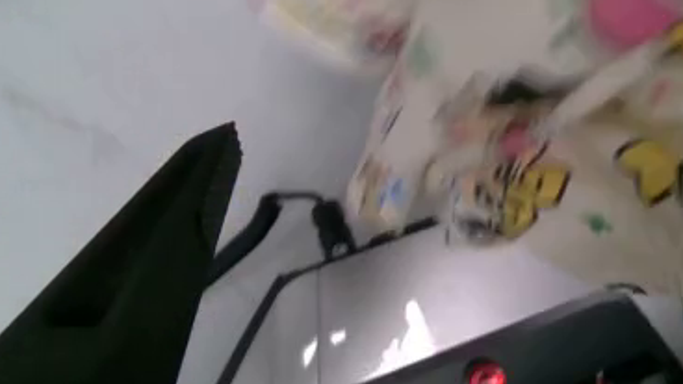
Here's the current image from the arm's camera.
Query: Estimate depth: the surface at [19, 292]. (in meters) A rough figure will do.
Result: 0.70 meters
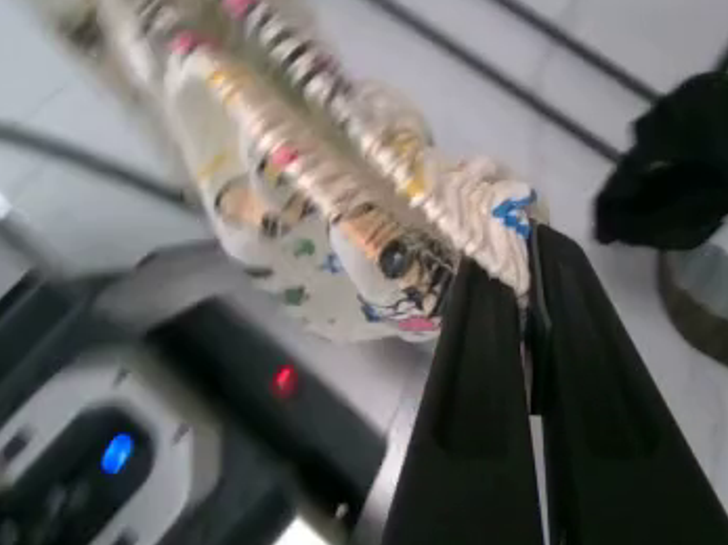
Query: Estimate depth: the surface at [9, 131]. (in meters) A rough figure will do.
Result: 1.14 meters
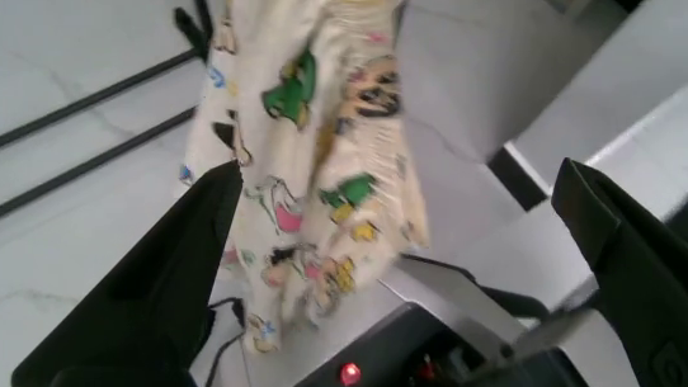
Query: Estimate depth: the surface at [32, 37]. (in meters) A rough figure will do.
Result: 0.97 meters
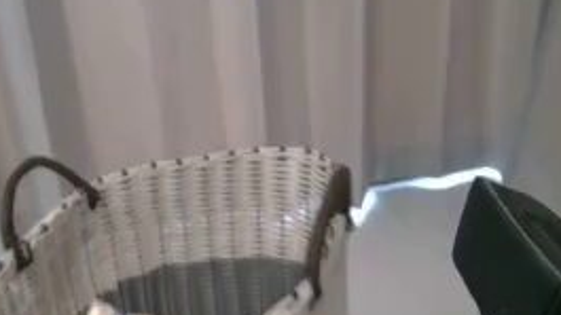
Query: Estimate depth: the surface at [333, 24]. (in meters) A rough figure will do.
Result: 1.49 meters
